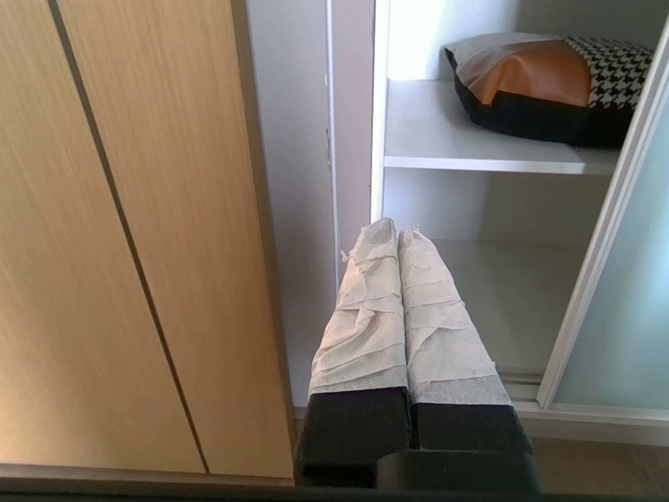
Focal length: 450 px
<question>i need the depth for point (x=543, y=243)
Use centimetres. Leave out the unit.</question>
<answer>126.7</answer>
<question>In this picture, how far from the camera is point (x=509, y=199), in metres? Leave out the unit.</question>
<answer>1.205</answer>
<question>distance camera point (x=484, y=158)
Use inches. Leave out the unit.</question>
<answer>27.9</answer>
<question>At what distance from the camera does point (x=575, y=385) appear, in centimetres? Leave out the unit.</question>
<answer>84.2</answer>
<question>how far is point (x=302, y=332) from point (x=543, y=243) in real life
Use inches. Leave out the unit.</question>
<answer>32.7</answer>
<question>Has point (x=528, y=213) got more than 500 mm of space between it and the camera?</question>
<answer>yep</answer>
